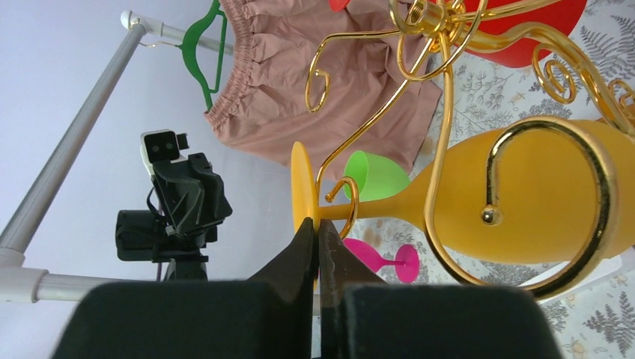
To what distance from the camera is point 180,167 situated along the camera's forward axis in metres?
0.419

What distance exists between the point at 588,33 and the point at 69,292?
0.610m

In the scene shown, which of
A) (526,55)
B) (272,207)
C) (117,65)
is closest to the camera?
(526,55)

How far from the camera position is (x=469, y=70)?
21.97 inches

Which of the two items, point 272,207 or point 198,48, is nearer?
point 198,48

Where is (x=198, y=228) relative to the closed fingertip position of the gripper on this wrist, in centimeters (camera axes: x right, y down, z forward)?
(-14.8, 3.7, 24.3)

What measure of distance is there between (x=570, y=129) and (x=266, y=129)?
652 mm

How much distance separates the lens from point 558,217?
0.132 meters

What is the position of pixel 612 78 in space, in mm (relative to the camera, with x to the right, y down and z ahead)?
(329, -119, 361)

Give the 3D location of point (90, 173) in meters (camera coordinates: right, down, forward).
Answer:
(-0.503, -0.022, 0.701)

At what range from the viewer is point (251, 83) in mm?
611

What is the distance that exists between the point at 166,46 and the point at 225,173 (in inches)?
11.95

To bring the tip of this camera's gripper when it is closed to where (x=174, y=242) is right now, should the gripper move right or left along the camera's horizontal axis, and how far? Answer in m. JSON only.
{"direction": "left", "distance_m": 0.205}

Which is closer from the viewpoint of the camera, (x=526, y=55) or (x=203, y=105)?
(x=526, y=55)

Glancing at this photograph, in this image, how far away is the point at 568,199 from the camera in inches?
5.11

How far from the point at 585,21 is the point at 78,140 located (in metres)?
0.615

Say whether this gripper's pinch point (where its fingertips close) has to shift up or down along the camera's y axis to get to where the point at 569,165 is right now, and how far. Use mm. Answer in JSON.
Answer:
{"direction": "up", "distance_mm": 25}

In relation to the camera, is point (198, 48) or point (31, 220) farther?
point (198, 48)

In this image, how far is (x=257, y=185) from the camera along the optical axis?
0.821m

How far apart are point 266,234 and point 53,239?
0.470m

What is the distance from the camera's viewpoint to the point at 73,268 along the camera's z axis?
728mm

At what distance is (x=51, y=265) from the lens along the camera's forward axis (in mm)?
714

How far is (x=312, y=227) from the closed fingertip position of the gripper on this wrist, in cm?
2.1

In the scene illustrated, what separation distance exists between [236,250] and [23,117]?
0.526 m

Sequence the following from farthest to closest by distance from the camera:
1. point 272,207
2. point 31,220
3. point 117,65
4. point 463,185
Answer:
point 272,207 > point 117,65 > point 31,220 > point 463,185

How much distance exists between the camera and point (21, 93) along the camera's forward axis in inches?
25.11

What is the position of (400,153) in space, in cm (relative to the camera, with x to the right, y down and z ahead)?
(17.1, -6.3, 69.1)
